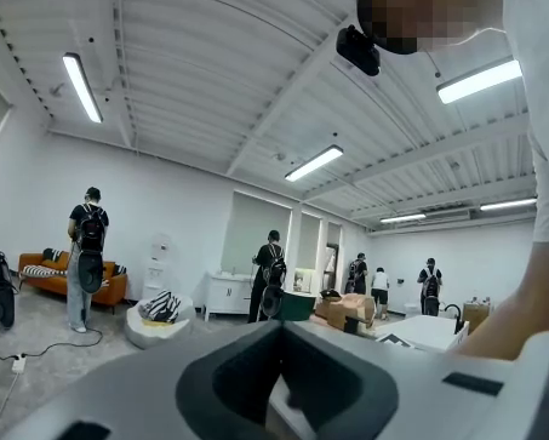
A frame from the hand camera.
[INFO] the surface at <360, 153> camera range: 2.6m.
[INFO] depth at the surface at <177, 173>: 3.2m.
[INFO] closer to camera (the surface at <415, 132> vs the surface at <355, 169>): The surface at <415, 132>.
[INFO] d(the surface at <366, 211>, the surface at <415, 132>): 2.8m.
